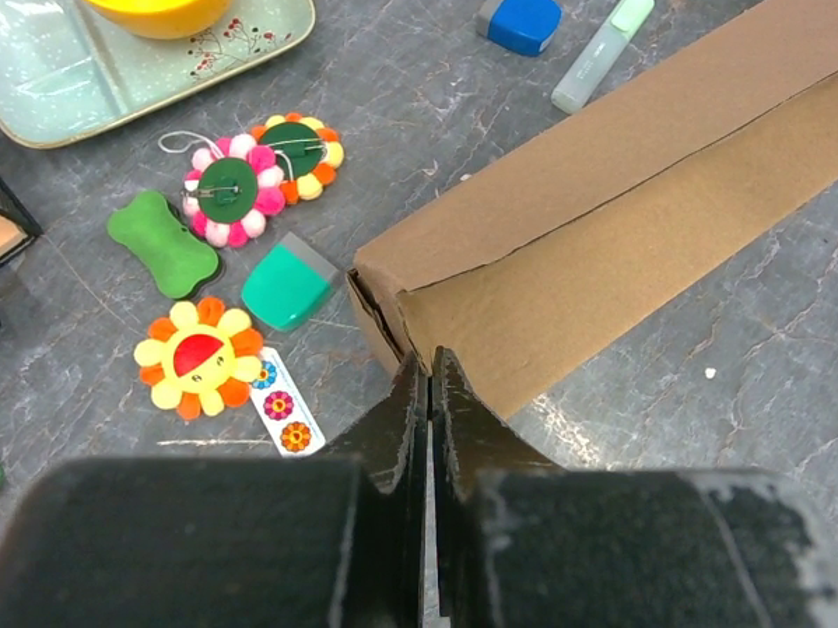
How far left or right should I steer the arm to line up with the highlighter near x=575, y=88 (mm)? Digits only. Use signs: + is right. +98
Distance of the pale green tray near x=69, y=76 from the gripper fingertips (mm)? Digits only. 372
Is the target, the blue eraser, left or right of where the fingers are? right
